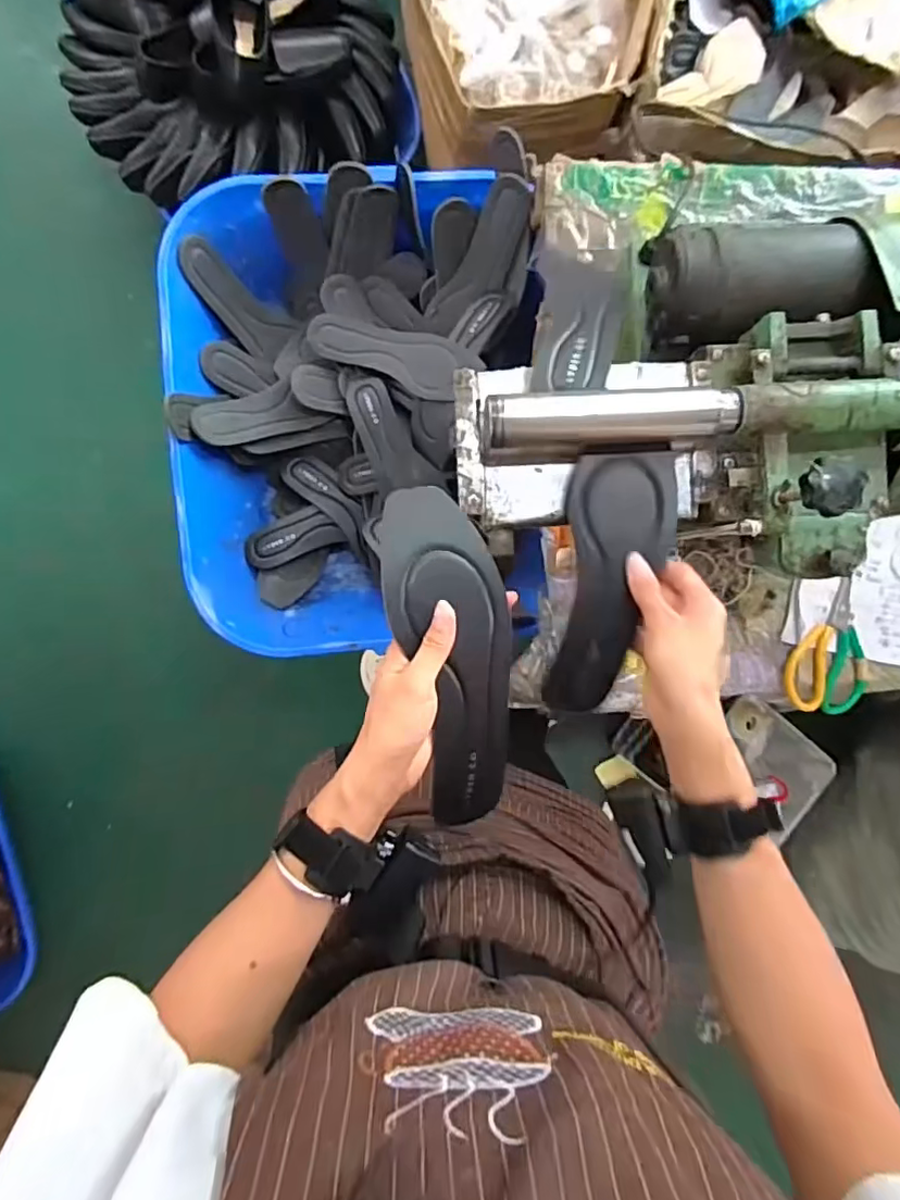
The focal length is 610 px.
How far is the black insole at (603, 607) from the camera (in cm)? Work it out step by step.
Edge pixels: (627, 453), (594, 709)
Actual size ≈ 19.9 cm
Size in pixels = √((627 − 594)² + (709 − 453)²) = 258 px
Depth = focal length × actual size / size in pixels = 610 × 19.9 / 258 = 47.1 cm
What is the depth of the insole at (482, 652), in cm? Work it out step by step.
Edge pixels: (416, 486), (492, 808)
Actual size ≈ 22.4 cm
Size in pixels = √((492 − 416)² + (808 − 486)²) = 331 px
Depth = focal length × actual size / size in pixels = 610 × 22.4 / 331 = 41.3 cm
